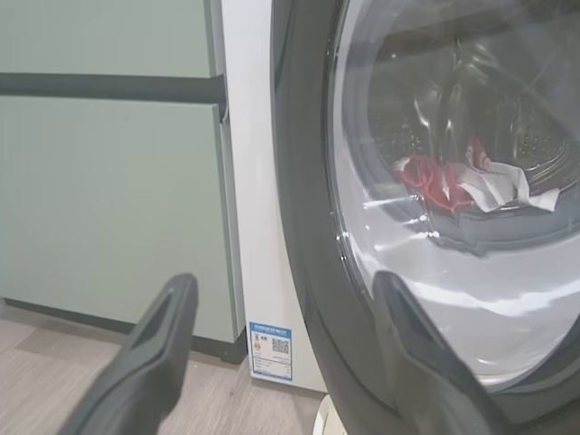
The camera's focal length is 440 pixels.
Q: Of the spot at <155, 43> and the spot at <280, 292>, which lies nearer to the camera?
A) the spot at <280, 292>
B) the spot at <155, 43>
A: B
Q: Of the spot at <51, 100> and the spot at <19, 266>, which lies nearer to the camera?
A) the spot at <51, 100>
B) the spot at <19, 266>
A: A
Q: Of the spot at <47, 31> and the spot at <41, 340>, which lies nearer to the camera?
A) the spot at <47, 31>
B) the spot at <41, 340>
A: A
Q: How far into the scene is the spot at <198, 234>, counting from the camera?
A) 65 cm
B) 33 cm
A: A
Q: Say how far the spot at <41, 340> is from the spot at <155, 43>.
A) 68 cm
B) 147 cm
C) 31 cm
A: A
